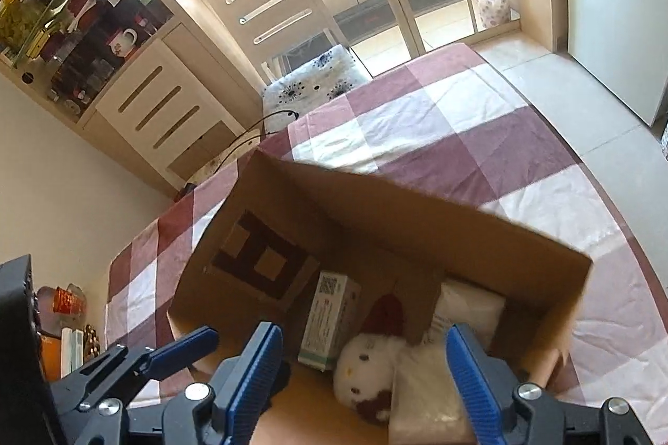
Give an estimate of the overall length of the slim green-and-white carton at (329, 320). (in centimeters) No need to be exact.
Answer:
about 9 centimeters
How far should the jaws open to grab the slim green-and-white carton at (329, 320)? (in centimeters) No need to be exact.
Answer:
about 5 centimeters
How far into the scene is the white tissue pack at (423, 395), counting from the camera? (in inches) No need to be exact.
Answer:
about 8 inches
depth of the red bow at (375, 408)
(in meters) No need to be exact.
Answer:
about 0.23 meters
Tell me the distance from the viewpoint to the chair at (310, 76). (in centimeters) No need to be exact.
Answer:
about 104 centimeters
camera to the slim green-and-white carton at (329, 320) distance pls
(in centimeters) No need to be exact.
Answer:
about 29 centimeters
